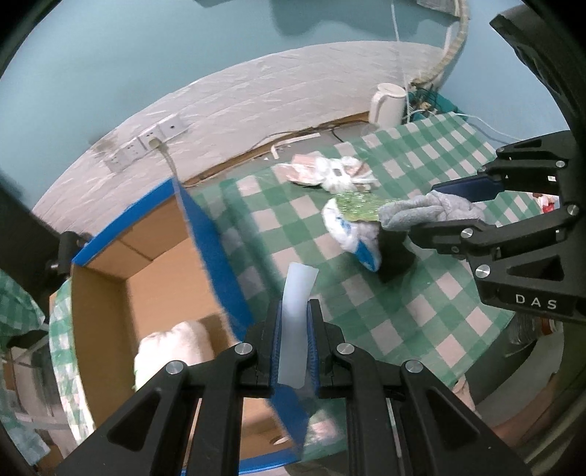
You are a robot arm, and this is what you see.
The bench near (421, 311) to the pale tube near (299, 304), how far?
Roughly 0.212 meters.
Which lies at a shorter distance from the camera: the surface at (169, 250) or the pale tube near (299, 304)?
That would be the pale tube near (299, 304).
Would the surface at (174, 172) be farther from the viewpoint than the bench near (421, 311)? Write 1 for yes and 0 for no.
1
